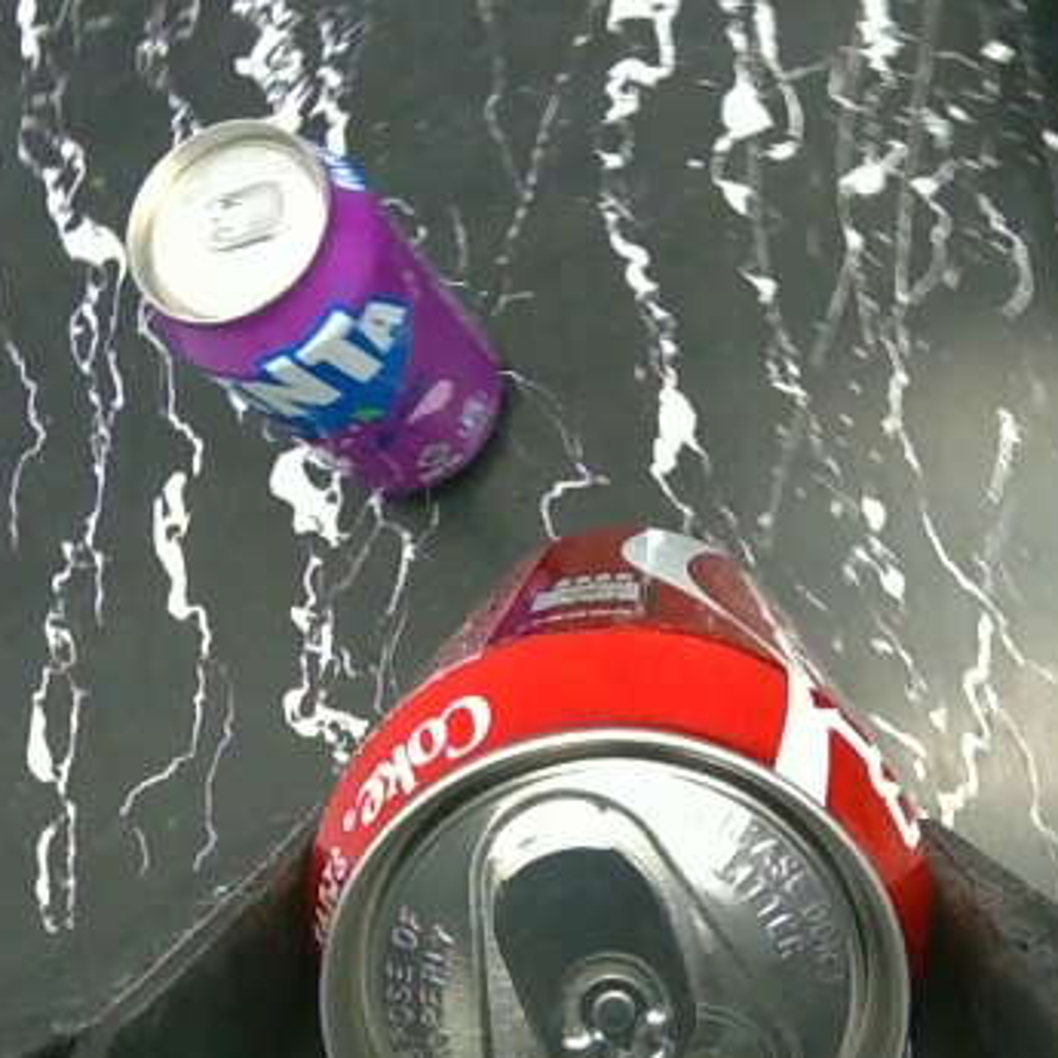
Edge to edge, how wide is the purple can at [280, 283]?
about 5.7 cm
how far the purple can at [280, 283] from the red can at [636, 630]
about 20.3 cm
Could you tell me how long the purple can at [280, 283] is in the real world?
about 11.8 cm
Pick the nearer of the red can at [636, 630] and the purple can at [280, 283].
the red can
